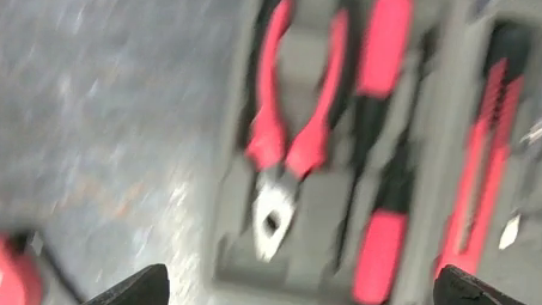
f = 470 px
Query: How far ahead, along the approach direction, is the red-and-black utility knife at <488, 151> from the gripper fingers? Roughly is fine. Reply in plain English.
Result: 12 centimeters.
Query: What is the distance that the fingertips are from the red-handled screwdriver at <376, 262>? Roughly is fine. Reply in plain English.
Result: approx 13 centimeters
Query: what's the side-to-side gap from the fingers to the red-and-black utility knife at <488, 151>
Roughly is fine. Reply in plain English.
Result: Probably 11 centimeters to the right.
